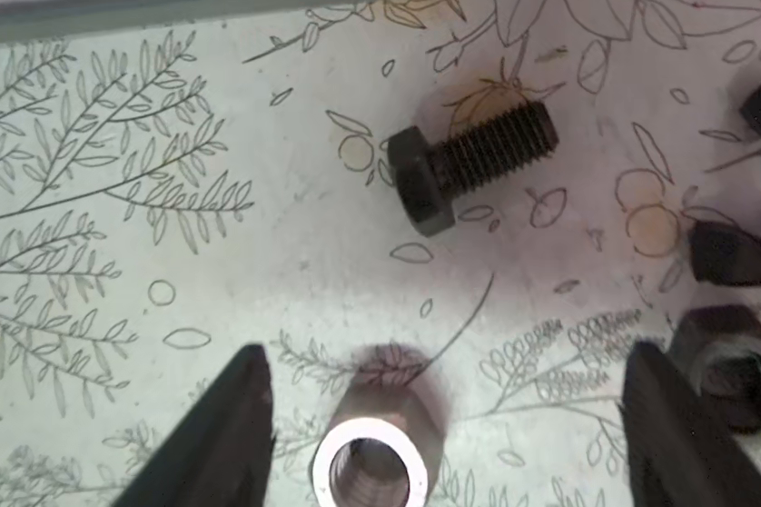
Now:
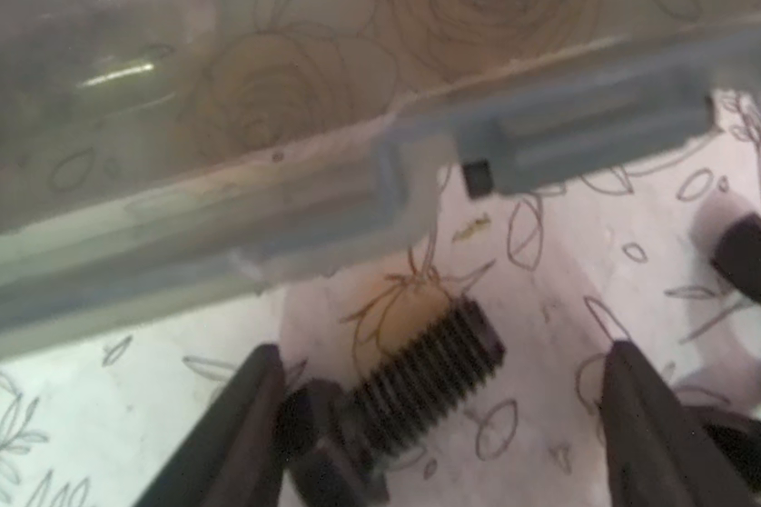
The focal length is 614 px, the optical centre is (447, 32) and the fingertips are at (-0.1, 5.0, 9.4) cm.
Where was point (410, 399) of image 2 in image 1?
[484, 151]
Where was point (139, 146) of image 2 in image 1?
out of view
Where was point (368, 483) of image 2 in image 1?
[445, 202]
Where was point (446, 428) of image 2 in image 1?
[509, 195]
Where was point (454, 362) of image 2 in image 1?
[521, 135]
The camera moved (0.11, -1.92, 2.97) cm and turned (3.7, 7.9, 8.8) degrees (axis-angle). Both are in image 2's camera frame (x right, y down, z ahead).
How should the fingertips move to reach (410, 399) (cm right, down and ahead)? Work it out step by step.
In image 1: (484, 151)
Lens distortion: small
With the camera's turn undone = (484, 151) rotated by (-3.7, -7.9, -8.8) degrees = (421, 192)
Parallax in y = 192 - 399 = -207 px
Pixels from centre = 192 - 32 = 160 px
Depth = (focal length * move down - pixels from centre * move ahead) / parallax = (614 * (-1.92) - 160 * 2.97) / (-207) = (-1178.88 - 475.2) / (-207) = -1654.08 / (-207) = 8.0 cm
Right of the camera ~ -0.5 cm
Down from the camera ~ 4.5 cm
Offset = (right, down, depth) - fingertips = (-0.5, 4.5, 8.0) - (-0.1, 5.0, 9.4) = (-0.4, -0.5, -1.4) cm
Between the fingers? maybe
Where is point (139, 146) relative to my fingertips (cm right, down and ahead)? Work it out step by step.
In image 1: out of view, so can't triangulate
Depth by eye ~ 9.9 cm
Right of the camera = (x - centre x) * depth / focal length = (139 - 447) * 9.9 / 614 = -5.0 cm
Down from the camera = (y - centre y) * depth / focal length = (146 - 32) * 9.9 / 614 = 1.8 cm
Offset = (right, down, depth) - fingertips = (-5.0, 1.8, 9.9) - (-0.1, 5.0, 9.4) = (-4.9, -3.2, 0.5) cm
Between the fingers? no
